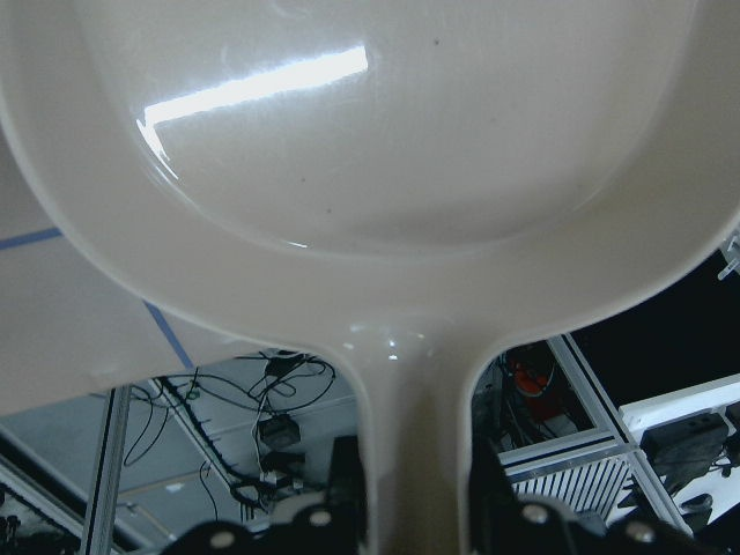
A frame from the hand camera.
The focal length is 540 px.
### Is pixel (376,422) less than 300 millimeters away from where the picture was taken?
Yes.

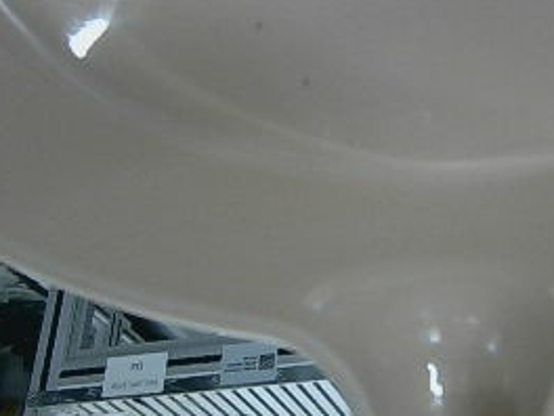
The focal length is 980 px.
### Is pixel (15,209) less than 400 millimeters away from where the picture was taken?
Yes.

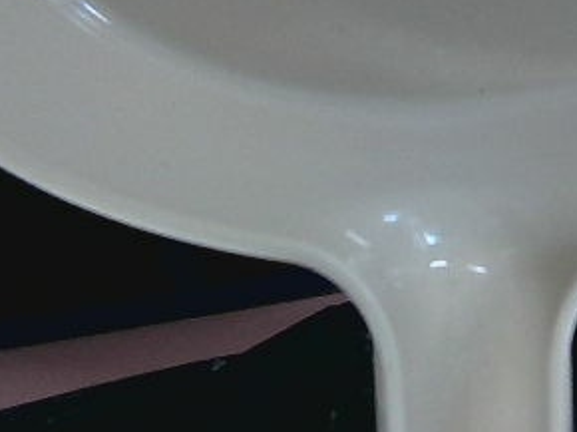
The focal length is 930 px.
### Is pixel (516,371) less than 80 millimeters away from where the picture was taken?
No.

